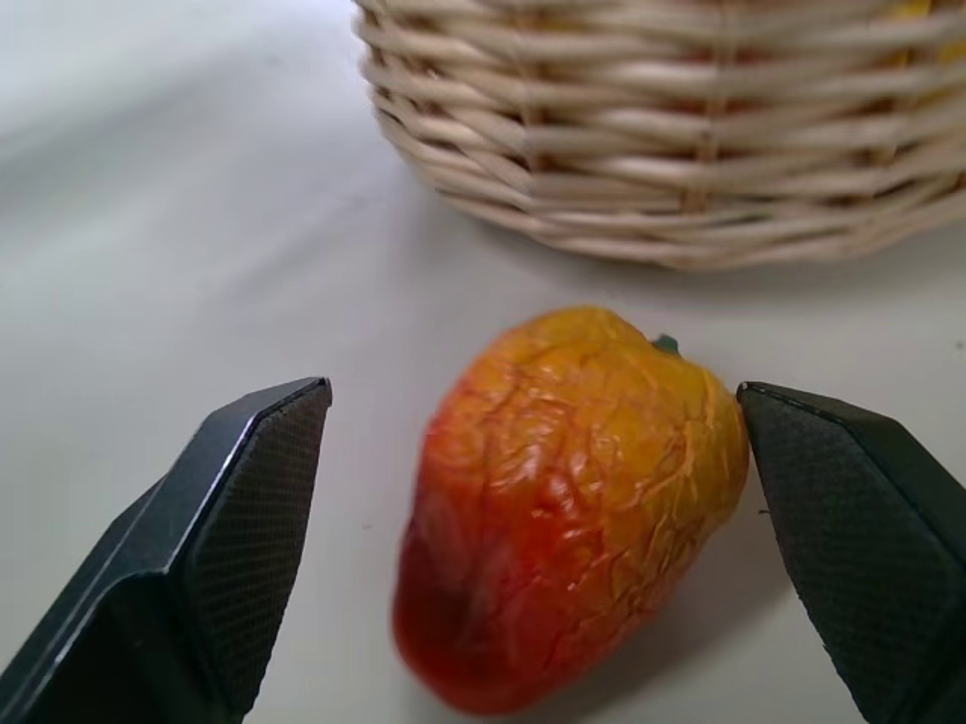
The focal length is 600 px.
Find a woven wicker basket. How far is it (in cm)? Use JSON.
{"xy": [689, 134], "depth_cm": 11.6}
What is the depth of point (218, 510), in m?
0.06
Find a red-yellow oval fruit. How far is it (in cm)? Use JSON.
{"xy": [584, 463], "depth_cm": 8.4}
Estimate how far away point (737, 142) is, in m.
0.12
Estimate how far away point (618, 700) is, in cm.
8.9
